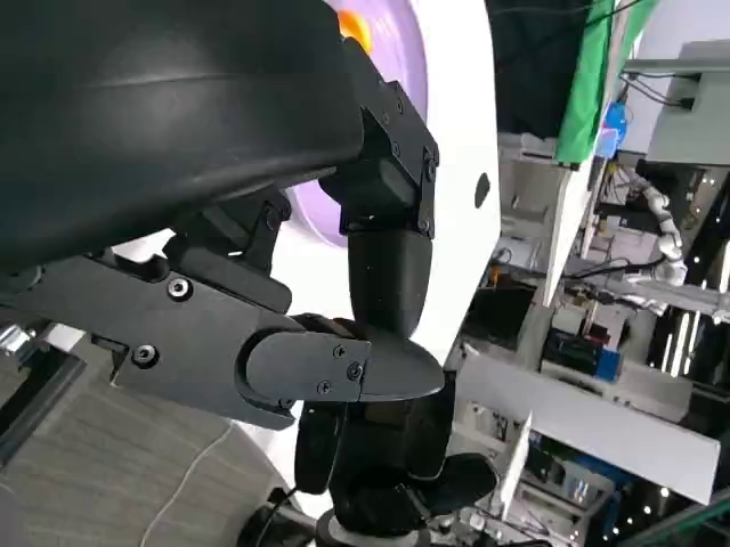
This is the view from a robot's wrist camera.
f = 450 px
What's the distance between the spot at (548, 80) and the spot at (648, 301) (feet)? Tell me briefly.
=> It's about 6.4 ft.
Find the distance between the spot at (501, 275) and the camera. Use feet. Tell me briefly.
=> About 9.3 ft.
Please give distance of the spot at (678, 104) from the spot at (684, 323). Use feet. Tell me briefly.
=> Looks like 10.5 ft.
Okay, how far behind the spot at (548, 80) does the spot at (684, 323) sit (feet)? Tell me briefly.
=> The spot at (684, 323) is farther by 9.6 ft.
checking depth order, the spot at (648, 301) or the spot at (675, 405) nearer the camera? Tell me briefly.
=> The spot at (648, 301) is the nearer one.
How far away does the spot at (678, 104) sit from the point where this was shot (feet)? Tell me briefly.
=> That's 4.2 ft.
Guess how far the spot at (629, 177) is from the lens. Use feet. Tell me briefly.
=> 7.3 ft, roughly.
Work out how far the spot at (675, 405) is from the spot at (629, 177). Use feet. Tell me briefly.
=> About 8.7 ft apart.
